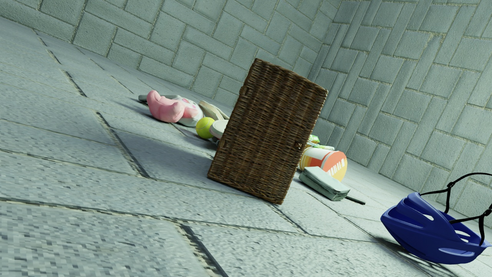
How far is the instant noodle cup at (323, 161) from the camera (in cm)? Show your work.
Edge pixels: (301, 155), (347, 168)
Physical span ≈ 16.1 cm
Span in the image = √((347 − 301)² + (168 − 155)²) = 48 px
Focal length ≈ 350 px
Distance from the camera = focal length × physical span ÷ span in the image = 350 × 16.1 ÷ 48 = 117.4 cm
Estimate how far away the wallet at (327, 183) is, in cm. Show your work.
Edge pixels: (303, 169), (345, 197)
Physical span ≈ 14.6 cm
Span in the image = √((345 − 303)² + (197 − 169)²) = 50 px
Distance from the camera = focal length × physical span ÷ span in the image = 350 × 14.6 ÷ 50 = 102.2 cm
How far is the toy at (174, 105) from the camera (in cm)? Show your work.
Edge pixels: (146, 100), (203, 115)
Physical span ≈ 18.5 cm
Span in the image = √((203 − 146)² + (115 − 100)²) = 59 px
Distance from the camera = focal length × physical span ÷ span in the image = 350 × 18.5 ÷ 59 = 109.7 cm
